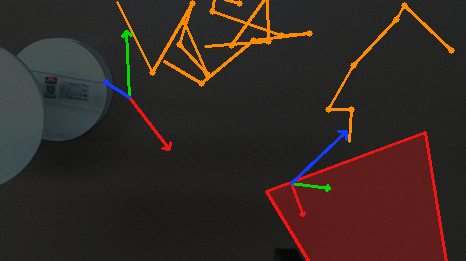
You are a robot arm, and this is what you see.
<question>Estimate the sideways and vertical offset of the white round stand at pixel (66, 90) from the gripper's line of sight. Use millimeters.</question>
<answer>Left by 104 mm and up by 20 mm.</answer>
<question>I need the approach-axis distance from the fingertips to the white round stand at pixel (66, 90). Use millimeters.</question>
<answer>~371 mm.</answer>
